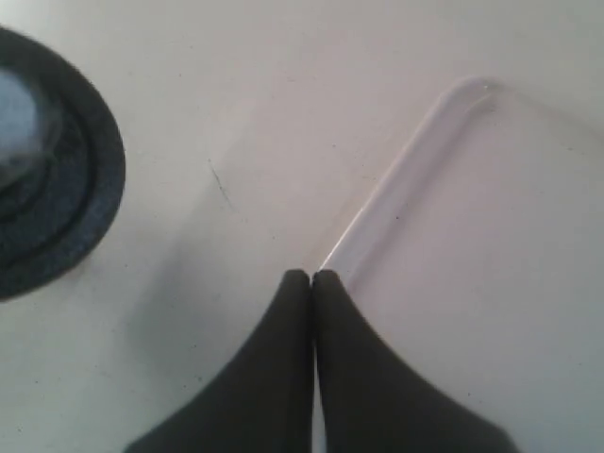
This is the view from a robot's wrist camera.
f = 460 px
range to point (577, 249) = 277 mm
camera-nearest of point (91, 283) and point (523, 417) = point (523, 417)
point (514, 254) depth (from camera) = 283 mm
viewer distance to point (322, 38) = 348 mm
point (339, 209) distance to camera = 313 mm
